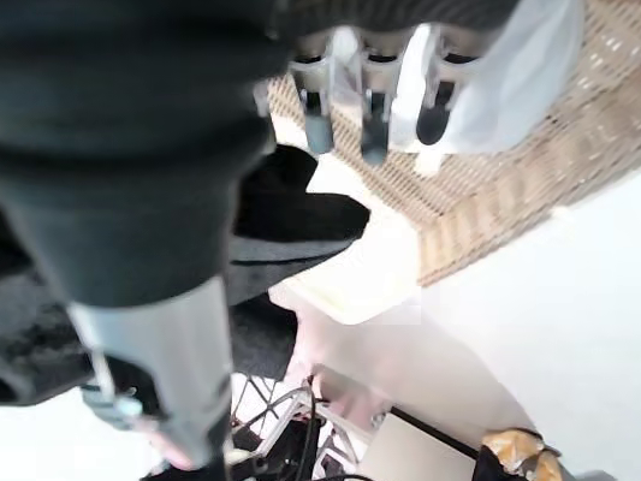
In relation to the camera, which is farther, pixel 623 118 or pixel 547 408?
pixel 547 408

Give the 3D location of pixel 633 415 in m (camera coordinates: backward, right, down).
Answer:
(-0.737, 0.620, 0.347)

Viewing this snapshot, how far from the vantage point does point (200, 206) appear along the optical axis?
0.065m

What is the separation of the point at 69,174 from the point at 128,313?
0.029 metres

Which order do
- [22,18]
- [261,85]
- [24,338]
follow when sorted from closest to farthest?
[22,18]
[261,85]
[24,338]

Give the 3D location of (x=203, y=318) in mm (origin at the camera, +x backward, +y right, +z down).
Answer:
(-81, -25, 17)

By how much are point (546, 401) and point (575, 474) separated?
30.4 centimetres

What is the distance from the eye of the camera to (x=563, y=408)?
2.625 ft

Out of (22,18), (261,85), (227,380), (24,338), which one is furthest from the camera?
(24,338)

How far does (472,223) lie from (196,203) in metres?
0.346

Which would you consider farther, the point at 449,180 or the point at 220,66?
the point at 449,180

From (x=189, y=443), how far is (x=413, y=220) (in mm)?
368

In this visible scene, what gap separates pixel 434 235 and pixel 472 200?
5.6cm

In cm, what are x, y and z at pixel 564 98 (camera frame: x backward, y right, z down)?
(-30.6, 19.7, -11.5)

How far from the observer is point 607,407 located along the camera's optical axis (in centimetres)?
74.9

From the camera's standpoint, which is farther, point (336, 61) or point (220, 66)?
point (336, 61)

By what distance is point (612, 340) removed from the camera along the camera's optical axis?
644 mm

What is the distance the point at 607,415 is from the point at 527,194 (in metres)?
0.723

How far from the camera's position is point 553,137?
32.4 cm

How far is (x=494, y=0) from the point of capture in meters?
0.074

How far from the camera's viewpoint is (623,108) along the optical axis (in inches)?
11.11

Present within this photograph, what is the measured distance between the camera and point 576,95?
30.6 cm

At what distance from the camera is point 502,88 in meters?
0.260
